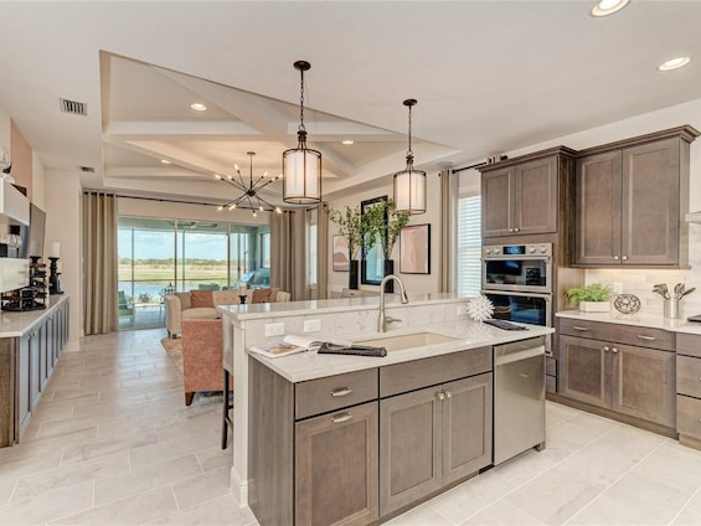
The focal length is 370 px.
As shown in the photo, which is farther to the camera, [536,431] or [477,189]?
[477,189]

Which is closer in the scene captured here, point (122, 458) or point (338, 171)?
point (122, 458)

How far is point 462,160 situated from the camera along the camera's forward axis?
5030 mm

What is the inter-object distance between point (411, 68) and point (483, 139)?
72.6 inches

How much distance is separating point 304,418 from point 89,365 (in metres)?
4.58

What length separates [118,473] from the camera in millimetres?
2417

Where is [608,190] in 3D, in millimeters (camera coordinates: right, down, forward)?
(2452, -692, 3671)

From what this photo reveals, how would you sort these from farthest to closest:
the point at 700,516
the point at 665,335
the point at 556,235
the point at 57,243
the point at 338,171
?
1. the point at 338,171
2. the point at 57,243
3. the point at 556,235
4. the point at 665,335
5. the point at 700,516

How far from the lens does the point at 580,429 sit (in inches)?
129

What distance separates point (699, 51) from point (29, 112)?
5362 mm

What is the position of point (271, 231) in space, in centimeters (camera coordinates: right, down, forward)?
(-197, -78, 905)

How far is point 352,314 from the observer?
2611 millimetres

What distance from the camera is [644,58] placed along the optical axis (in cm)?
268

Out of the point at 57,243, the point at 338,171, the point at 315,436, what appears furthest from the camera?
the point at 338,171

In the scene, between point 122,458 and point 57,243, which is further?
point 57,243

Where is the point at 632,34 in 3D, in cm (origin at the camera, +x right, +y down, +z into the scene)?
(173, -141, 238)

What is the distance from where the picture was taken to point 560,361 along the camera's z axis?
3782mm

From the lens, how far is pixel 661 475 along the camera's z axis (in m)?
2.60

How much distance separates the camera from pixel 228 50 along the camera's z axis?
2398 millimetres

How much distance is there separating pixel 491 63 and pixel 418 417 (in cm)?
243

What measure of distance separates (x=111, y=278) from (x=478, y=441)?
7229 millimetres

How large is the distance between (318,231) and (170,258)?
3244 mm

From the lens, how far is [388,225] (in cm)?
571
